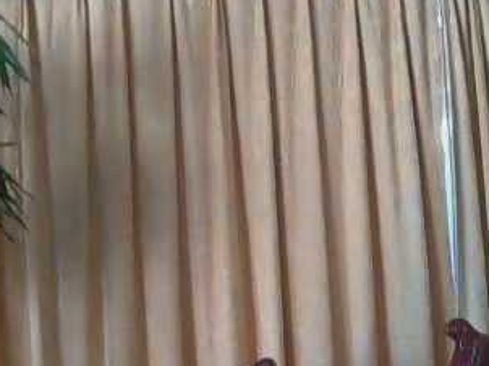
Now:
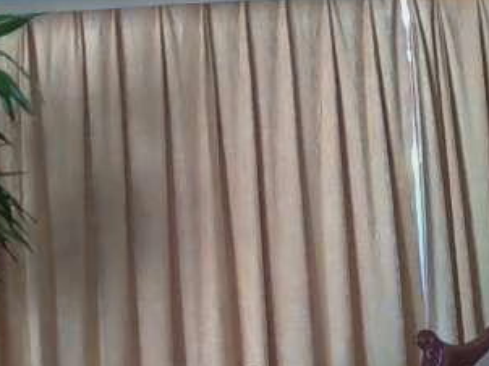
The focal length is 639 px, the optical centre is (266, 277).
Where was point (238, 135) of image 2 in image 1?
[253, 106]
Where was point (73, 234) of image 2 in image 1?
[76, 213]
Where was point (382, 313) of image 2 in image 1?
[408, 300]
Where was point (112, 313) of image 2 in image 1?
[117, 298]
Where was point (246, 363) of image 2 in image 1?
[261, 353]
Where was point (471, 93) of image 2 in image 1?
out of view
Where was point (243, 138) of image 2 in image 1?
[258, 110]
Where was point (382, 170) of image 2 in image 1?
[409, 145]
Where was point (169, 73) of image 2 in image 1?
[178, 40]
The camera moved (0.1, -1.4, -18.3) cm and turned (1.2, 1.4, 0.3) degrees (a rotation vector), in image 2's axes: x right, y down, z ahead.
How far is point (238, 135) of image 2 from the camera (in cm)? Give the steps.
Match in image 1: (253, 106)
Lens distortion: small
Corrected for the turn = (253, 106) rotated by (-1.2, -1.4, -0.3) degrees = (237, 120)
Parallax in y = 120 - 135 = -15 px
Pixels from centre = 120 - 277 = -157 px
Depth = (focal length * move down - pixels from centre * move ahead) / parallax = (639 * (-1.4) - (-157) * (-18.3)) / (-15) = (-894.6 - 2873.1) / (-15) = -3767.7 / (-15) = 251.2 cm
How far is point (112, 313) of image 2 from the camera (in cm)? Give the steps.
Match in image 1: (117, 298)
Lens distortion: small
Corrected for the turn = (117, 298) rotated by (-1.2, -1.4, -0.3) degrees = (100, 312)
Parallax in x = 100 - 112 = -12 px
Pixels from centre = 100 - 266 = -166 px
Depth = (focal length * move right - pixels from centre * move ahead) / parallax = (639 * 0.1 - (-166) * (-18.3)) / (-12) = (63.9 - 3037.8) / (-12) = -2973.9 / (-12) = 247.8 cm
